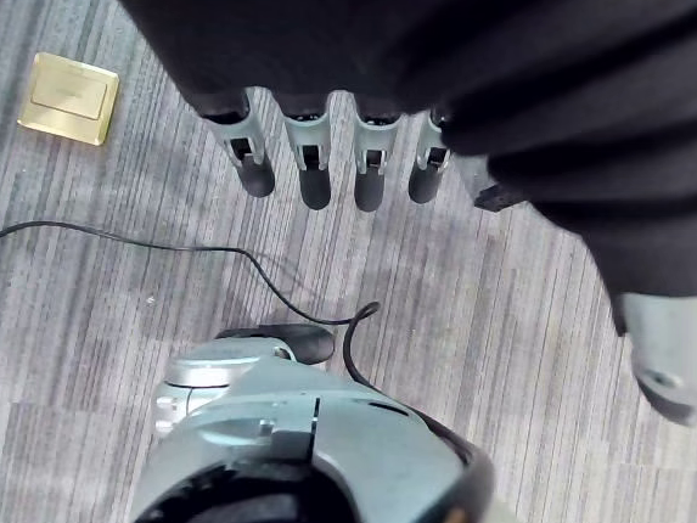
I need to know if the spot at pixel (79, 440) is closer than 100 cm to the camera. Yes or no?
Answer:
Yes.
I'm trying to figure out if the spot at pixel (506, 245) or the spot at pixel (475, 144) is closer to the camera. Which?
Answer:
The spot at pixel (475, 144).
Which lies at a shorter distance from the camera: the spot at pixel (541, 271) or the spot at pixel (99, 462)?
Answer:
The spot at pixel (99, 462).
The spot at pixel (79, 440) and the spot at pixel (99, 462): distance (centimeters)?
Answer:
4.4 cm.
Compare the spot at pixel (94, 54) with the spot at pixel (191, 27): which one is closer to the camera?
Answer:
The spot at pixel (191, 27).
